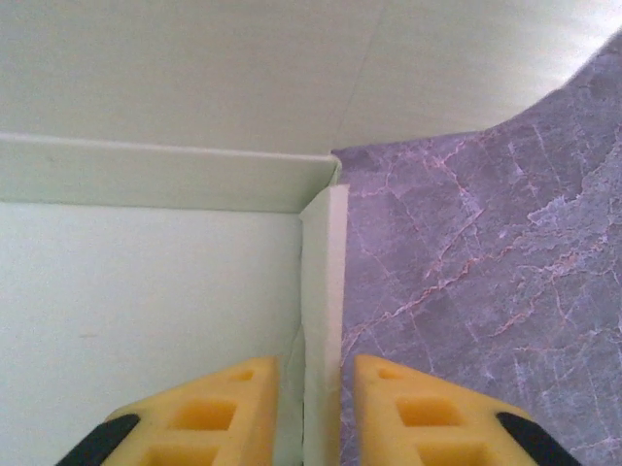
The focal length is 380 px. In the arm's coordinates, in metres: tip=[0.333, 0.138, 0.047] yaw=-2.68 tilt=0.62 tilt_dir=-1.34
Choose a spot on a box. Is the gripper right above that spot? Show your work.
Box: at (160, 266)
Where the gripper would land: (316, 372)
Offset right in the picture ~ -0.045 m
Offset up in the picture ~ 0.027 m
Picture right, in the arm's axes = (cos(yaw), sin(yaw)) = (cos(-2.68), sin(-2.68)) = (-0.895, -0.445)
Picture up, in the arm's axes = (-sin(yaw), cos(yaw)) = (0.445, -0.895)
Move = offset right * picture right + offset up * picture up = -0.045 * (-0.895, -0.445) + 0.027 * (0.445, -0.895) = (0.052, -0.004) m
New position = tip + move = (0.333, 0.138) + (0.052, -0.004) = (0.385, 0.134) m
Length of the move = sqrt(0.052**2 + (-0.004)**2) = 0.052 m
Lined up (within 0.02 m)? 0.052 >= 0.02, so no
